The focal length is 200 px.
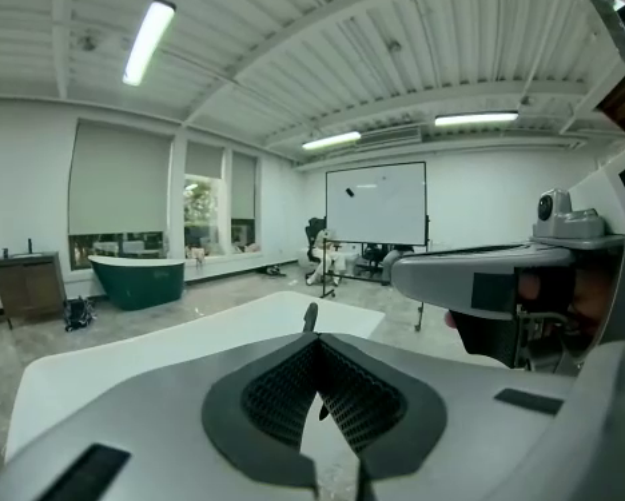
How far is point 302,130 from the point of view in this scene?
3.242 m

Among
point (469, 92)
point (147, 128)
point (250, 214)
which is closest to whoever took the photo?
point (469, 92)

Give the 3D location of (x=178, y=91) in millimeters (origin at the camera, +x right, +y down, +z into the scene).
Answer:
(-1828, -2102, 1955)

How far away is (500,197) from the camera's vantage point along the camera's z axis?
2.871 metres

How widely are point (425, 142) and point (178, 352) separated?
4571 millimetres

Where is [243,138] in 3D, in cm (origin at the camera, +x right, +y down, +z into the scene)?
(-133.4, -214.2, 343.4)

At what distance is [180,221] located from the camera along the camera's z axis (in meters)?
2.993

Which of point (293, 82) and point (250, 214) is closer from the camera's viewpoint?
point (293, 82)

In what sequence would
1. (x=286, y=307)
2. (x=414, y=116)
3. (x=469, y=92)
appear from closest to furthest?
1. (x=286, y=307)
2. (x=469, y=92)
3. (x=414, y=116)

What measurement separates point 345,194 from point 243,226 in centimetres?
263.3

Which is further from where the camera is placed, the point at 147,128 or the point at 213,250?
the point at 213,250

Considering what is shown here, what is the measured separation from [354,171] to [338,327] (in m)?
1.776

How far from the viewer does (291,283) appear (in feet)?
11.437

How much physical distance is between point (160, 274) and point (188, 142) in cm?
227.9

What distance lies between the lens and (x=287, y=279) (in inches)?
146.70

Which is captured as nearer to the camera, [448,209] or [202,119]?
[202,119]

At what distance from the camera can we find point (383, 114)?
2455 millimetres

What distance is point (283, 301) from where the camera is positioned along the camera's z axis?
4.470 feet

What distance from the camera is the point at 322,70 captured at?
6.011ft

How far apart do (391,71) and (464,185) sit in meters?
2.649

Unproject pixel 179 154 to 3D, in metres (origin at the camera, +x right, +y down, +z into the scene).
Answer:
(-2.204, -1.554, 2.770)

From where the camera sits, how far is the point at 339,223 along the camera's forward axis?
7.918 feet

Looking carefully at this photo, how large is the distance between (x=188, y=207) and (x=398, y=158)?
425.8cm
